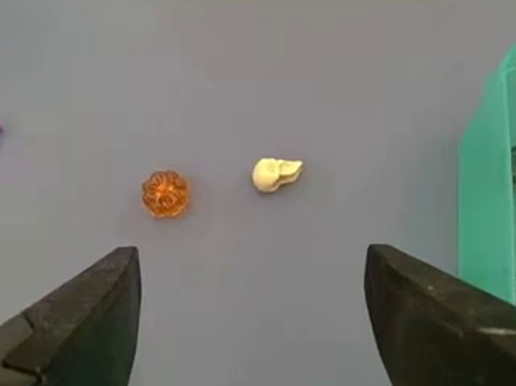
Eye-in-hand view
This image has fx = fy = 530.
Going by the photo, to move the beige skull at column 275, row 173 to where the orange pumpkin-like bead is, would you go right or left? Answer: left
width of the orange pumpkin-like bead less than 0.5 inches? Answer: nope
